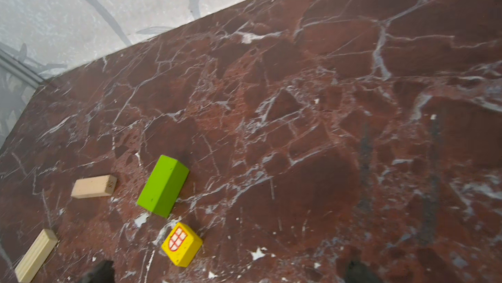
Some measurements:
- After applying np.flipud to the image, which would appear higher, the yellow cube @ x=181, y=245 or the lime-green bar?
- The yellow cube
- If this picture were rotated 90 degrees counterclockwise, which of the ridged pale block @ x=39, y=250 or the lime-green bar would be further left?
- The lime-green bar
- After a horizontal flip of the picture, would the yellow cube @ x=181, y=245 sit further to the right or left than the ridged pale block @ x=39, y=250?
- Left
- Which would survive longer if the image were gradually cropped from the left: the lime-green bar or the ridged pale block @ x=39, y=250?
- The lime-green bar
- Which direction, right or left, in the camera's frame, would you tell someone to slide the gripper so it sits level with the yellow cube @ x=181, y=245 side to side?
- Left
